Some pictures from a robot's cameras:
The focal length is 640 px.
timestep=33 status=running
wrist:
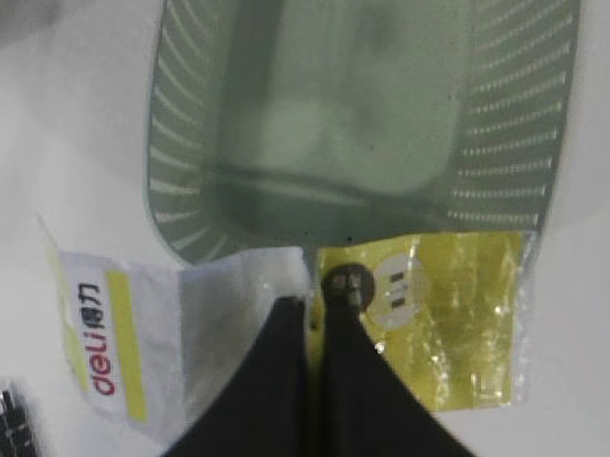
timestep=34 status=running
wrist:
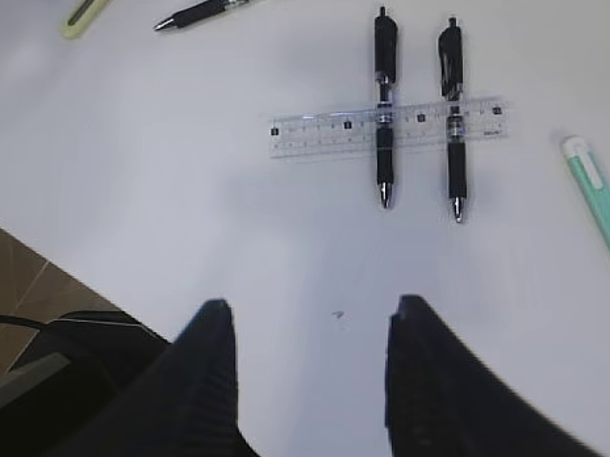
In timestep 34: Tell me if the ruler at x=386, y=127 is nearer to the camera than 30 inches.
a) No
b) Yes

b

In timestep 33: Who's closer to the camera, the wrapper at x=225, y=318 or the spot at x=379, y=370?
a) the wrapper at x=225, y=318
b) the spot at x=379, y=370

b

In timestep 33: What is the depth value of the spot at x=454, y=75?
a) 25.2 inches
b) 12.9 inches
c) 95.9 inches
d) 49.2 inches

b

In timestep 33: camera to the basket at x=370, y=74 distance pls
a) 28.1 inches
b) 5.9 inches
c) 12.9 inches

c

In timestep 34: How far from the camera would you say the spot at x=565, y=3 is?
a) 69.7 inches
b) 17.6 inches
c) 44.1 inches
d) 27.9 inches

b

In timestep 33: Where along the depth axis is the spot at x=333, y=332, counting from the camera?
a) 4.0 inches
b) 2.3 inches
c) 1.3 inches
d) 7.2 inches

a

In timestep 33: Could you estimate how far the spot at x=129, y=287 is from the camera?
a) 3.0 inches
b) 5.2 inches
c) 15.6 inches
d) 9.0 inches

b

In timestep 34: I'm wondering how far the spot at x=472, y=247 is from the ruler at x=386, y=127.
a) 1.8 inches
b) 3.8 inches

b

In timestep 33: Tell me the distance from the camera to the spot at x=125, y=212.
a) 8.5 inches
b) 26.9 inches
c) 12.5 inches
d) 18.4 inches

c

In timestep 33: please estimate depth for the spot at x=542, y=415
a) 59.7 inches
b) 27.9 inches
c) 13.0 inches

c

